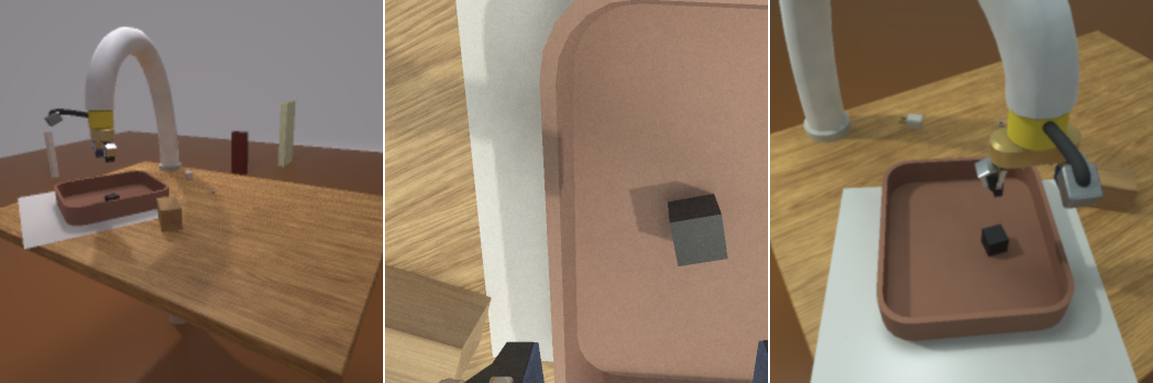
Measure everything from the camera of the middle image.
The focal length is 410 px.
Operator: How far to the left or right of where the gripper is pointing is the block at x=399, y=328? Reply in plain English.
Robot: Maybe 15.6 cm left.
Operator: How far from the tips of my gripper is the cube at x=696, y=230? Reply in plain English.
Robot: approx 11.9 cm
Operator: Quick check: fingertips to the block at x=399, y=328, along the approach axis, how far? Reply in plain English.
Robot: I'd say 10.0 cm.
